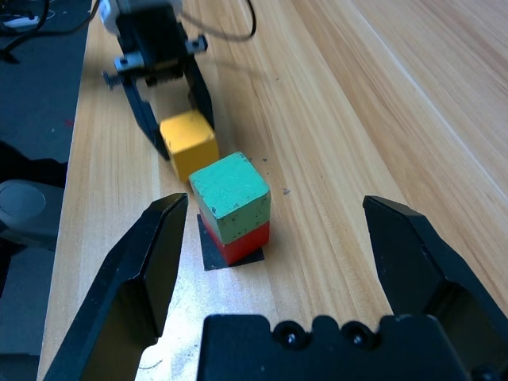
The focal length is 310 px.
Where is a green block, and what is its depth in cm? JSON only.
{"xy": [232, 194], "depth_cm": 20.2}
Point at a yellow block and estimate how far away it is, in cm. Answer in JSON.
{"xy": [187, 134], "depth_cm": 26.8}
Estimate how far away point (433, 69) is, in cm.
38.5
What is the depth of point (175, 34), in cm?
26.9
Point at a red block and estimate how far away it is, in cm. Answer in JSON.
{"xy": [233, 252], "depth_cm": 23.6}
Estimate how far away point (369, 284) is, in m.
0.24
